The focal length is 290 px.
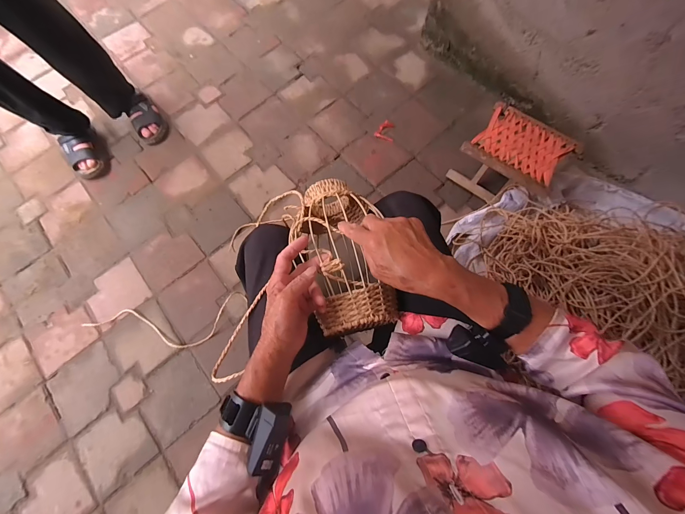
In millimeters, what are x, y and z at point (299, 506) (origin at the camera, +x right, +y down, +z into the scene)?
(-32, 185, 216)

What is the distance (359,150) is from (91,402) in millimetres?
1208

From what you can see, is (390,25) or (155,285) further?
(390,25)

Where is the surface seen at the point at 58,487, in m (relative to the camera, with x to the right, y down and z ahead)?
(-0.805, 0.651, 0.826)

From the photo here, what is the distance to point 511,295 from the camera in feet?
1.10

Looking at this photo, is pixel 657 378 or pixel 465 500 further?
pixel 657 378

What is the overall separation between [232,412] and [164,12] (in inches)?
74.71

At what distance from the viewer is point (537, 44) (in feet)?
3.14

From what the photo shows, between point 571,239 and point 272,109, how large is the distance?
3.809ft

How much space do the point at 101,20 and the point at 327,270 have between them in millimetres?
1899

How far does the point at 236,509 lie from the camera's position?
30.4 cm

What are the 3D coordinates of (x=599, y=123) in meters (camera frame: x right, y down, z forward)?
(0.881, -0.458, 0.999)

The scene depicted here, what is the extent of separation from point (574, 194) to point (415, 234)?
3.446ft

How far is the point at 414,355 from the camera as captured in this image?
1.297ft

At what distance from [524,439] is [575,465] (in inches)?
1.30

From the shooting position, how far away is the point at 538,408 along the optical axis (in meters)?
0.27

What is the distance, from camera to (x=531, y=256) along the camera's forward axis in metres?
0.87

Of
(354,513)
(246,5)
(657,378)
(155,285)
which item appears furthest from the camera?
(246,5)

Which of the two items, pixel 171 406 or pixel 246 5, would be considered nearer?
pixel 171 406

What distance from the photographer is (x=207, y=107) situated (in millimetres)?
1223

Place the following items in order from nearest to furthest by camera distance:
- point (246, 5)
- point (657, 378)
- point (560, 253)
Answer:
1. point (657, 378)
2. point (560, 253)
3. point (246, 5)

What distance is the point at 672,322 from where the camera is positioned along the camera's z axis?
746 mm

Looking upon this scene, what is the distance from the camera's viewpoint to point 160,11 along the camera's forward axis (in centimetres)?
142.7
